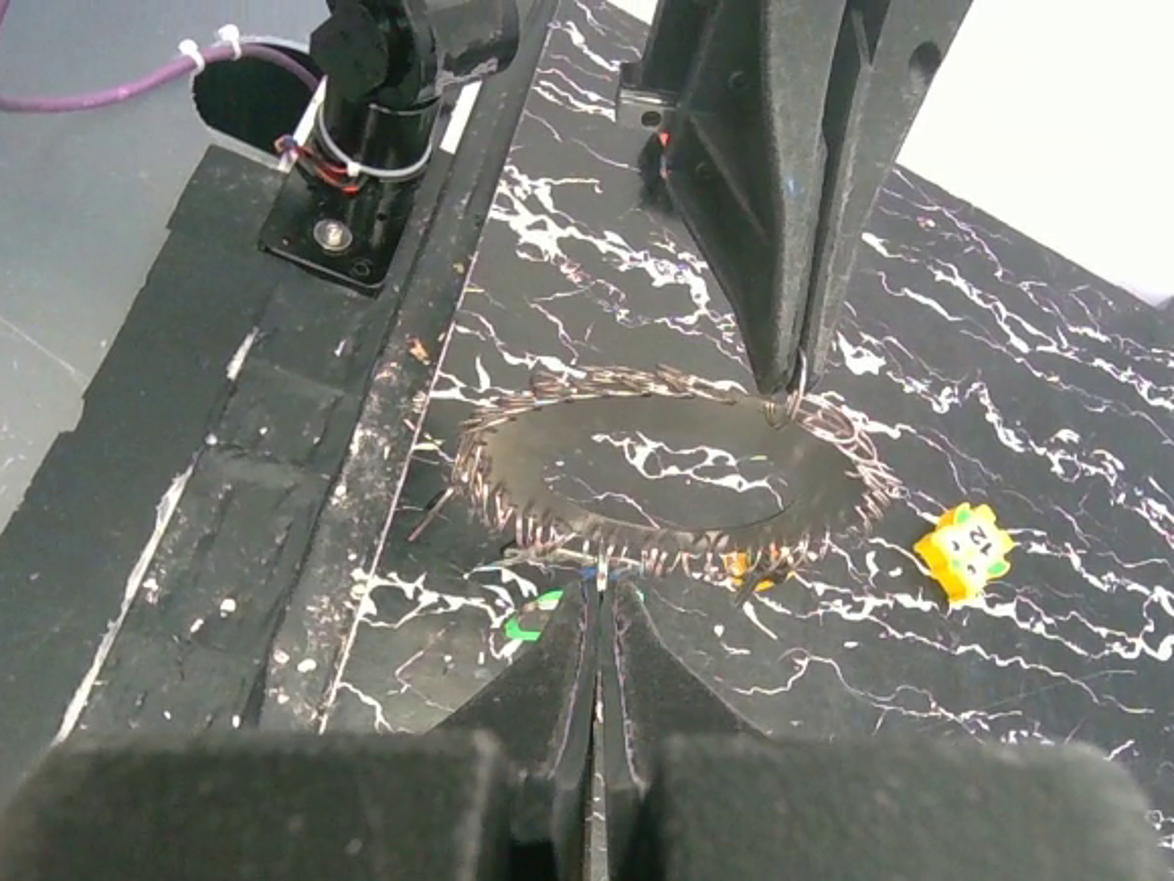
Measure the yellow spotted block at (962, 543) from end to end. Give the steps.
Actual size ~ 5.3 cm
Opposite edges: (943, 517), (989, 581)
Size in the image = sqrt((989 - 943)**2 + (581 - 517)**2) = 79 px
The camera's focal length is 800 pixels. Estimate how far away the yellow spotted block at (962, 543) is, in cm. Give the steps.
Depth = focal length * actual size / size in the image = 800 * 5.3 / 79 = 53.7 cm
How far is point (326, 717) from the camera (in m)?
0.368
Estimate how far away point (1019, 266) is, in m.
0.728
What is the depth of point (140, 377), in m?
0.381
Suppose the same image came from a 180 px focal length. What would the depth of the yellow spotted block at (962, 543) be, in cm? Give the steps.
Depth = focal length * actual size / size in the image = 180 * 5.3 / 79 = 12.1 cm
